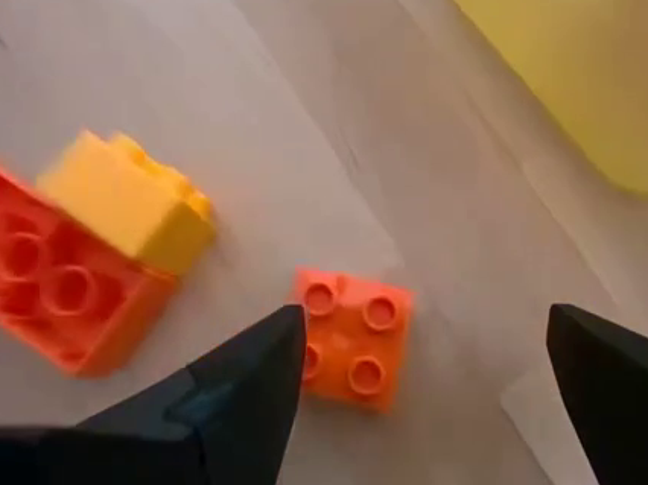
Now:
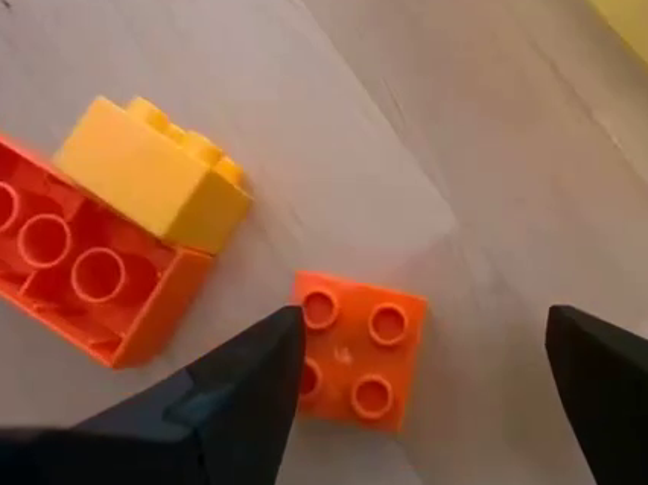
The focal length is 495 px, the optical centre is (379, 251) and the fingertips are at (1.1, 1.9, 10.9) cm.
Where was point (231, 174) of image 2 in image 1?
[200, 206]
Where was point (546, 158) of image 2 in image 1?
[479, 204]
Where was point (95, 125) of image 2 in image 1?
[78, 155]
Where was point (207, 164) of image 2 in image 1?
[179, 197]
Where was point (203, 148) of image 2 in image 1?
[176, 182]
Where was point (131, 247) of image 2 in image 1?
[102, 266]
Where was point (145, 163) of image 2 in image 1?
[122, 192]
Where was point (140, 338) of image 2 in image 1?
[104, 351]
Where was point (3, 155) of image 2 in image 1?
out of view
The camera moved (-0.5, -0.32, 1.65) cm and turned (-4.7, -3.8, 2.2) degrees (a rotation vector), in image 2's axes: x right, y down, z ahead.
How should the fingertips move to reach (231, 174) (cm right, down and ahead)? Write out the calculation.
Same point in image 1: (200, 206)
Lens distortion: small
Without the rotation = (200, 206) rotated by (4.7, 3.8, -2.2) degrees = (232, 172)
Disparity in y = 172 − 174 = -2 px, too small to triangulate
Estimated depth ≈ 12.6 cm
Right of the camera = (x − centre x) × depth ÷ focal length = (231 − 379) × 12.6 ÷ 495 = -3.8 cm
Down from the camera = (y − centre y) × depth ÷ focal length = (174 − 251) × 12.6 ÷ 495 = -2.0 cm
Offset = (right, down, depth) − fingertips = (-3.8, -2.0, 12.6) − (1.1, 1.9, 10.9) = (-4.9, -3.9, 1.7) cm
Is that point where the fingertips would close? no
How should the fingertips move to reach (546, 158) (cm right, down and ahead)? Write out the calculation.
Same point in image 1: (479, 204)
Lens distortion: small
Without the rotation = (479, 204) rotated by (4.7, 3.8, -2.2) degrees = (512, 157)
Disparity in x = 512 − 546 = -34 px
Pixels from centre = 512 − 379 = 133 px
Depth = (focal length × move right − pixels from centre × move ahead) ÷ disparity = (495 × (-0.5) − 133 × 1.65) ÷ (-34) = (-247.5 − 219.45) ÷ (-34) = -466.95 ÷ (-34) = 13.7 cm
Right of the camera = (x − centre x) × depth ÷ focal length = (546 − 379) × 13.7 ÷ 495 = 4.6 cm
Down from the camera = (y − centre y) × depth ÷ focal length = (158 − 251) × 13.7 ÷ 495 = -2.6 cm
Offset = (right, down, depth) − fingertips = (4.6, -2.6, 13.7) − (1.1, 1.9, 10.9) = (3.5, -4.5, 2.8) cm
Is that point where the fingertips would close? no
